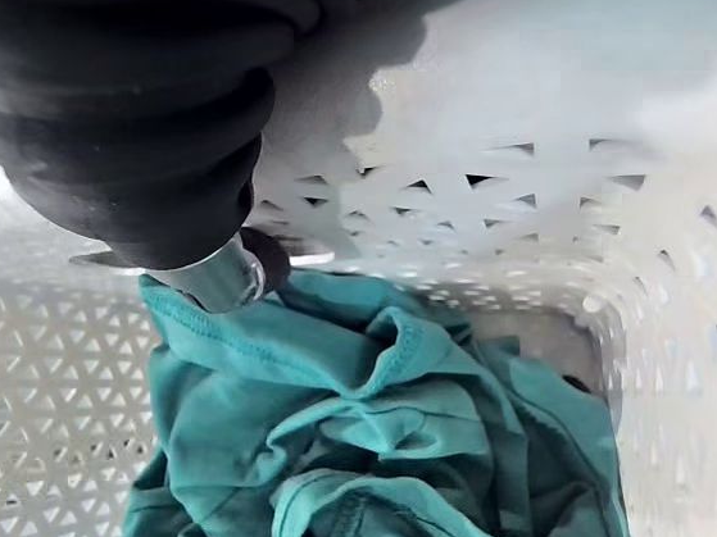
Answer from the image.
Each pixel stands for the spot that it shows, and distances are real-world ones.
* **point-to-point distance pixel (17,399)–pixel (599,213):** 245 millimetres
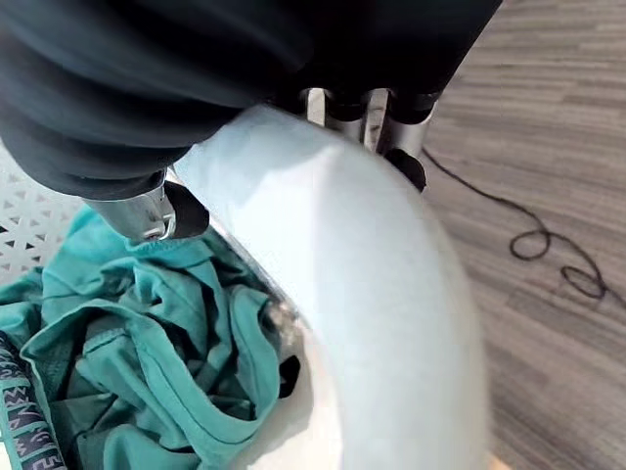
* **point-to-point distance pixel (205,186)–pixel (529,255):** 763 millimetres
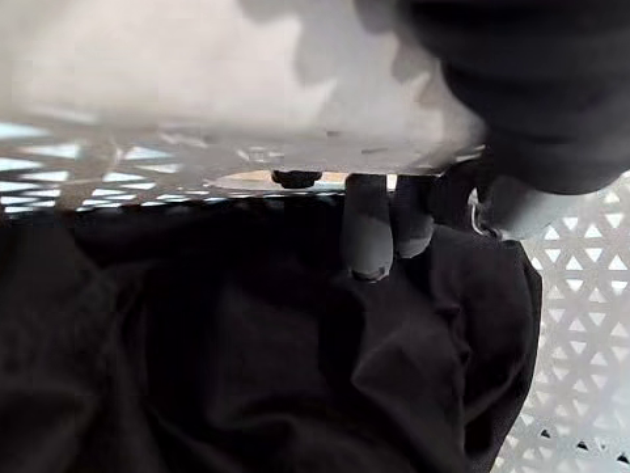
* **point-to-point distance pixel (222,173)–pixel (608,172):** 81 millimetres
